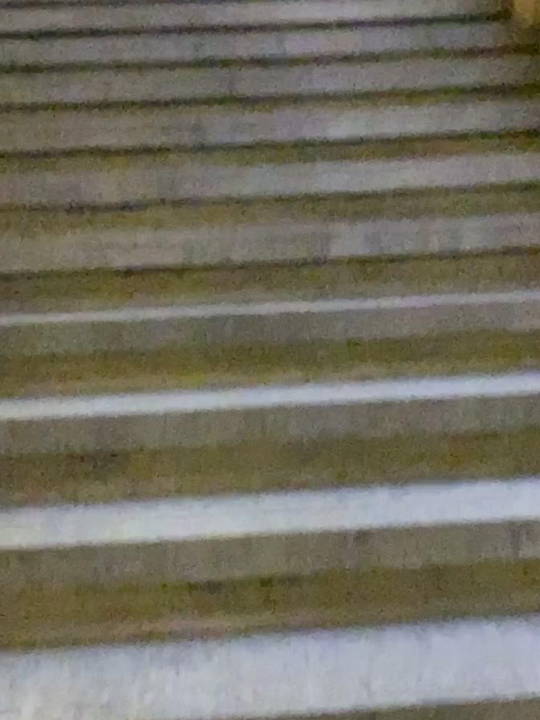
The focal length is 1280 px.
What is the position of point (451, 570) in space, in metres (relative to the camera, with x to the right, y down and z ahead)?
(0.28, 0.32, 1.92)

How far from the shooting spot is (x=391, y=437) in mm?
2163

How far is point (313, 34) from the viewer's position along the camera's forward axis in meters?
4.12

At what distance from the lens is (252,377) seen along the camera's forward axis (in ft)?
7.99

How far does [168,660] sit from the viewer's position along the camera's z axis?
160 cm

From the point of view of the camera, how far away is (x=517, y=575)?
191 cm

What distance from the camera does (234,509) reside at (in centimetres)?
197

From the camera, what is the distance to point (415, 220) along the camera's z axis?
2.89m

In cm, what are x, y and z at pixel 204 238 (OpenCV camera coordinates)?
(-14, -26, 281)

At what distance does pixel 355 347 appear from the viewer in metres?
2.51

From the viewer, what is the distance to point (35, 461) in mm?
2189
